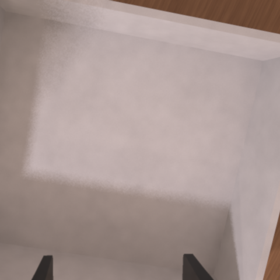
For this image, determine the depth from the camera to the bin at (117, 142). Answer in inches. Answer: approximately 12.4 in
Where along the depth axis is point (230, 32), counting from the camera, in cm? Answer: approximately 24.5 cm
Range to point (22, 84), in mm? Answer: approximately 295 mm
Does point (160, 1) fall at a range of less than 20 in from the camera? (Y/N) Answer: Y
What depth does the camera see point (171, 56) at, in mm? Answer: approximately 312 mm
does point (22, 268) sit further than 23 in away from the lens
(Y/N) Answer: N
